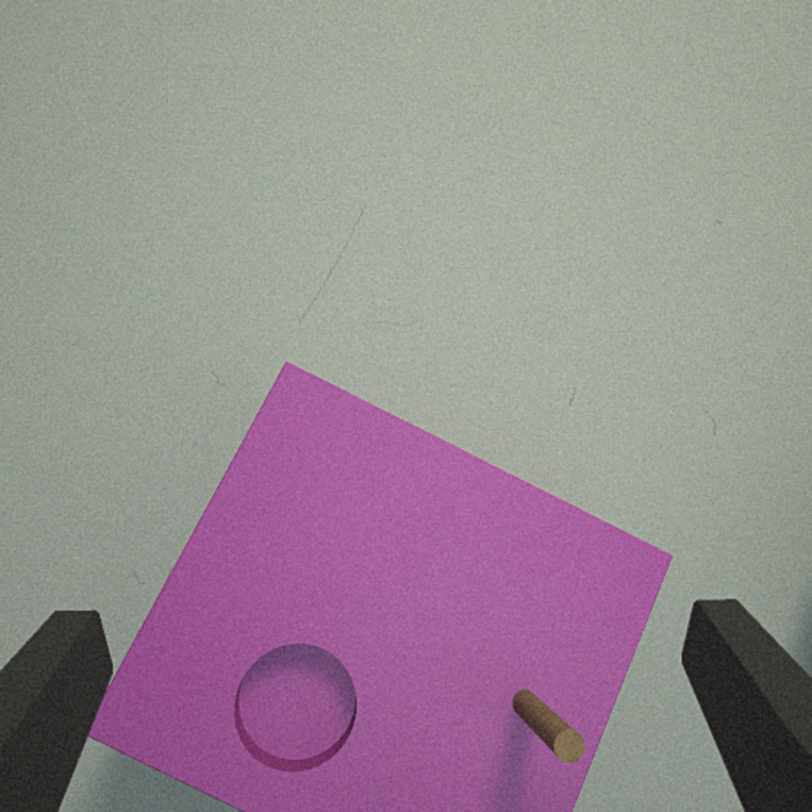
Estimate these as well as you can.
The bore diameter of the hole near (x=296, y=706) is 3.0 centimeters.
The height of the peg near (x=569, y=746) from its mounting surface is 3.3 centimeters.
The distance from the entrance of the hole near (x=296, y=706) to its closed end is 0.9 centimeters.
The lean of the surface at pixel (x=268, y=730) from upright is 90 deg.
